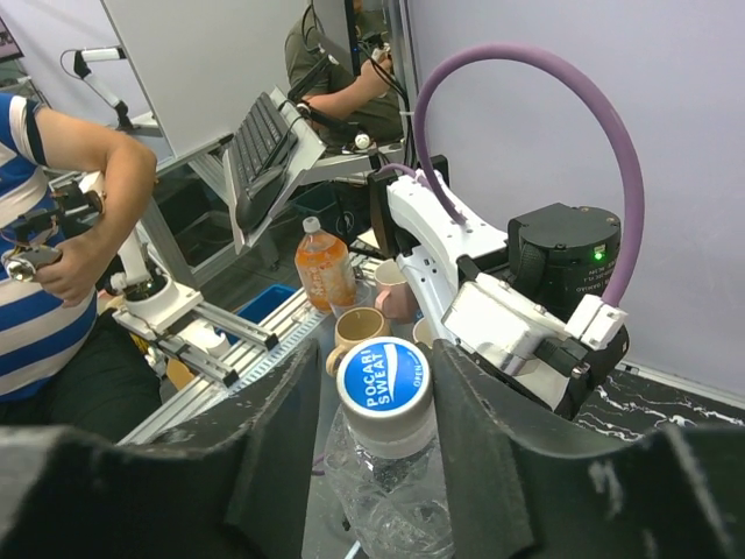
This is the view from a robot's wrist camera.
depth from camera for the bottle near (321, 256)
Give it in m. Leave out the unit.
0.875
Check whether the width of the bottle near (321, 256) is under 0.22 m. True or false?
true
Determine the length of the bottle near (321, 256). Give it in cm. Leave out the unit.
17.1
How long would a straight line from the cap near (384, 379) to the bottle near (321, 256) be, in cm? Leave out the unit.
74.8
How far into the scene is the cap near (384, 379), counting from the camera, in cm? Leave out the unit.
13.9
